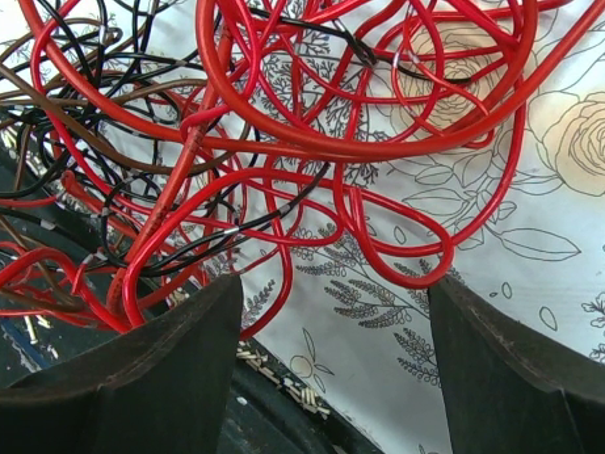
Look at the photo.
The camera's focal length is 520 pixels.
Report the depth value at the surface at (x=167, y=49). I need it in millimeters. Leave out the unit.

188

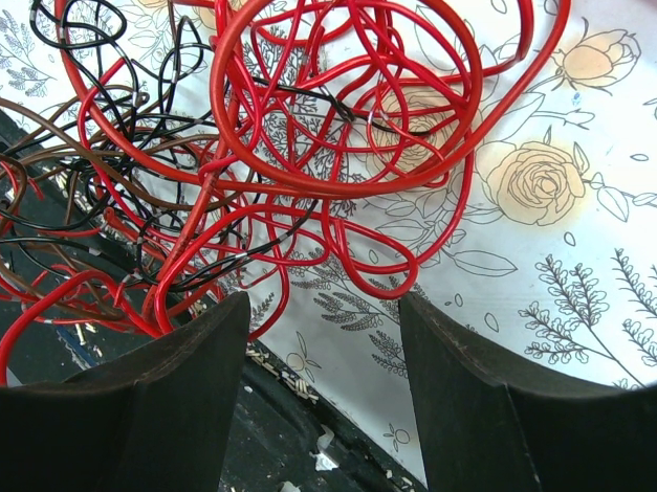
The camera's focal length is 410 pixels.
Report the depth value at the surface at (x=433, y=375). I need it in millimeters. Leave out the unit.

105

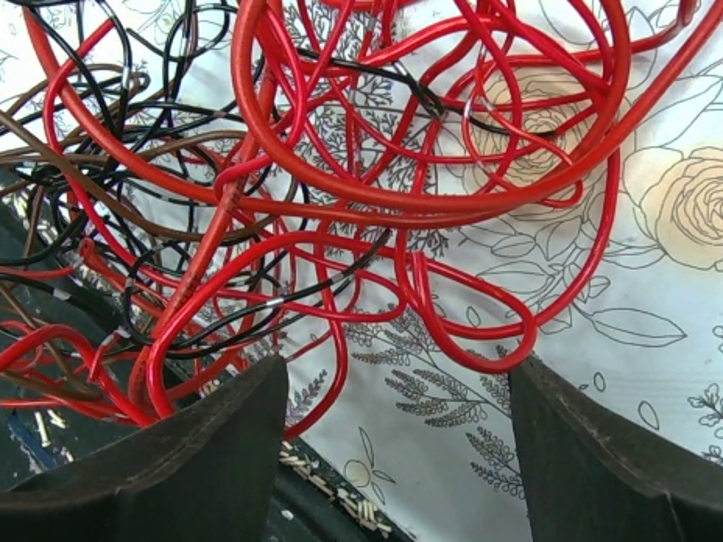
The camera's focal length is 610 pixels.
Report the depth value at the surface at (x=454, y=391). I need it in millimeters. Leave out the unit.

159

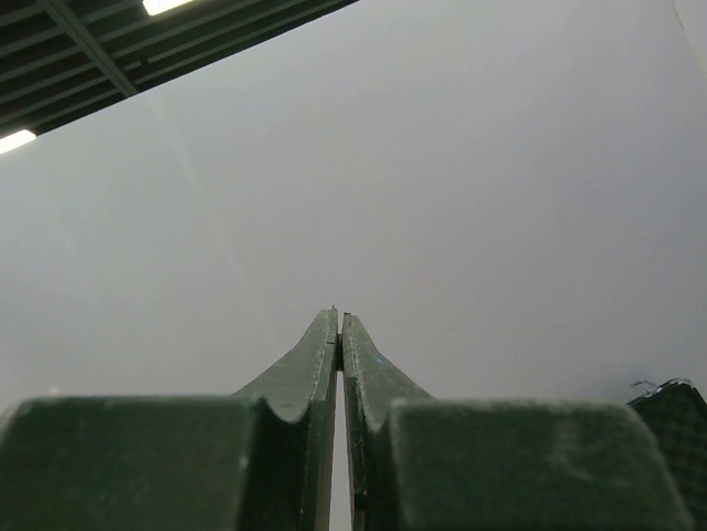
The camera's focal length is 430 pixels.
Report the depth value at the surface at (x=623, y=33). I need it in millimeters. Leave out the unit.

706

